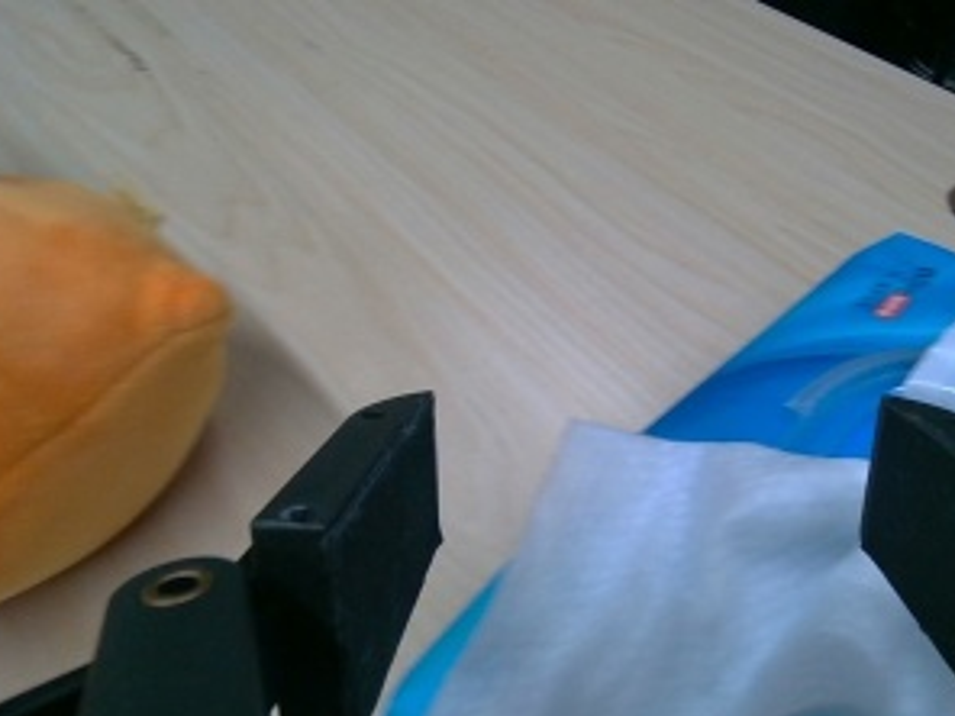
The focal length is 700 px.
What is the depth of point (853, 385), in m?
0.166
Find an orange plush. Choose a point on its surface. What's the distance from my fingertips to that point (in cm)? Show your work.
Where the fingertips would meet: at (638, 428), depth ≈ 11.2 cm
Orange plush: at (62, 327), depth ≈ 15.3 cm
Forward = object depth − fingertip depth = 15.3 − 11.2 = 4.1 cm
Right of the fingertips ≈ -12.3 cm
Down from the fingertips ≈ -2.0 cm
Distance = √(forward² + right² + down²) = √(4.1² + (-12.3)² + (-2.0)²) = 13.1 cm
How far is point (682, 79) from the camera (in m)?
0.385
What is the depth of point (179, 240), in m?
0.283
